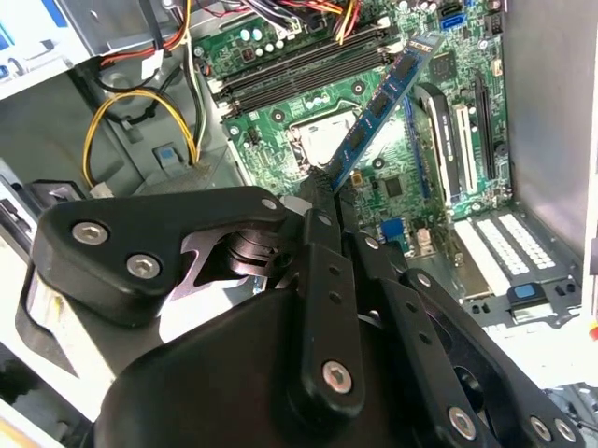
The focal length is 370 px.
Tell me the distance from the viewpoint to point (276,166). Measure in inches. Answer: 14.2
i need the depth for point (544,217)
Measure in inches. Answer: 12.8
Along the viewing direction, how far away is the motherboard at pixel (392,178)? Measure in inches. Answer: 14.3
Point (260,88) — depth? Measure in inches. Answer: 12.5
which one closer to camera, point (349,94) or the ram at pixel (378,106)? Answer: ram at pixel (378,106)
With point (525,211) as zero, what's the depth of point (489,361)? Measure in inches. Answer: -10.6
